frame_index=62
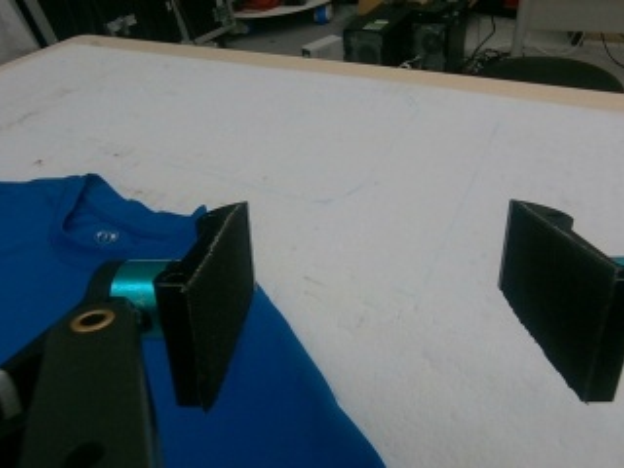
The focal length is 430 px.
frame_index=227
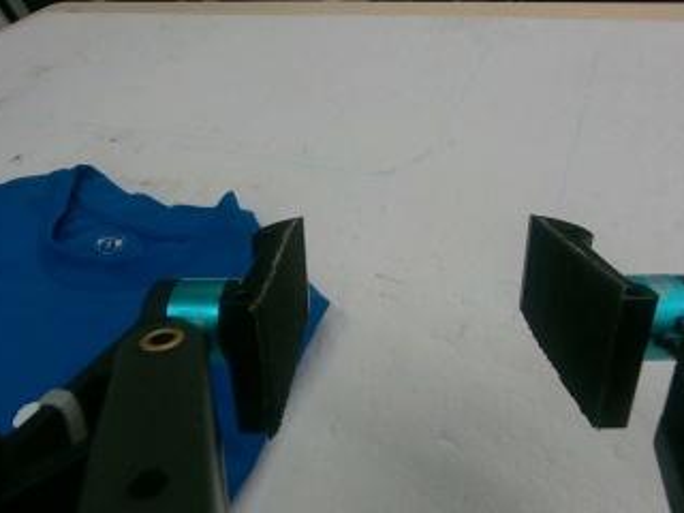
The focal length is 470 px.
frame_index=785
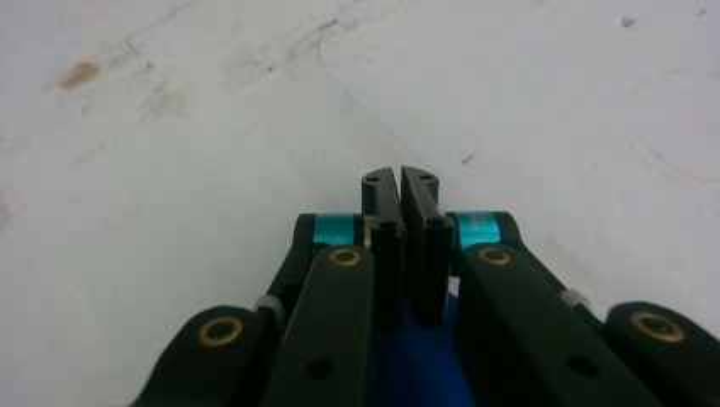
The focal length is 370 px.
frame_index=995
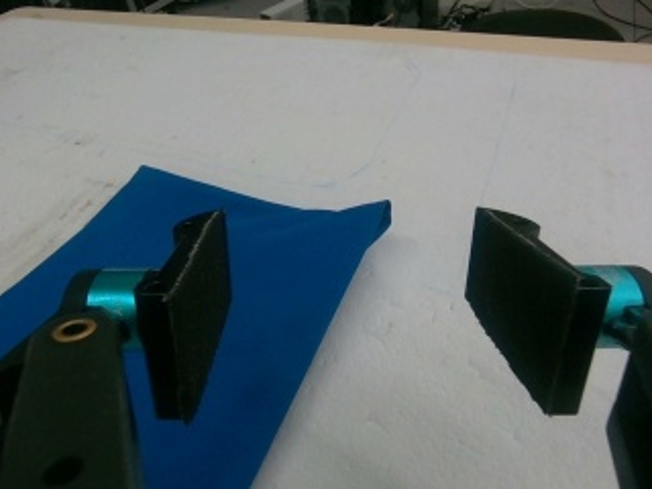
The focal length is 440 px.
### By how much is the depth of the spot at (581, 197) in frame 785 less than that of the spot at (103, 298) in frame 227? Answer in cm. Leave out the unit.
10.4

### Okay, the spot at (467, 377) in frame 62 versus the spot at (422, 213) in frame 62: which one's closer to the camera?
spot at (467, 377) in frame 62

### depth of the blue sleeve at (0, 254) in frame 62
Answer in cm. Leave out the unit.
30.2

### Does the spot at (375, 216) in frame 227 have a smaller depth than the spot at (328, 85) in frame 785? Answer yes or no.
No.

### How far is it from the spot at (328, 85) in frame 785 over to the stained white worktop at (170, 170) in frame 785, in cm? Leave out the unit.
6.7

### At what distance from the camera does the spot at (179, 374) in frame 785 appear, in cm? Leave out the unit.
5.0

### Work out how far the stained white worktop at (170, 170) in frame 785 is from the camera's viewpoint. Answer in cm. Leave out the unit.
13.3

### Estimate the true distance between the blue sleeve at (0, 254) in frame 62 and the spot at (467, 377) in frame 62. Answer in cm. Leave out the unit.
31.0

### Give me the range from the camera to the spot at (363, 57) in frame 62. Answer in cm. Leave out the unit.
157.9

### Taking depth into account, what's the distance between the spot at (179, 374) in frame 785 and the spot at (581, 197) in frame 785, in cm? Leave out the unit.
12.5

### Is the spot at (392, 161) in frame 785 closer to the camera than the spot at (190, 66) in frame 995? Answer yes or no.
Yes.

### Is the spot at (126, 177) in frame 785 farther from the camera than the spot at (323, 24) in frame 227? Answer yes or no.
No.

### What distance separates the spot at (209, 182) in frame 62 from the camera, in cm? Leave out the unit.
33.8

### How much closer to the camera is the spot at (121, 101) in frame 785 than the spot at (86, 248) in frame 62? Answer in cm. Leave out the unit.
13.6

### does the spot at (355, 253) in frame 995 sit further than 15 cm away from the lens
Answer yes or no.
Yes.

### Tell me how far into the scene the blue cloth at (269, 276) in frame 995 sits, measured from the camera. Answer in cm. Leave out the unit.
21.5

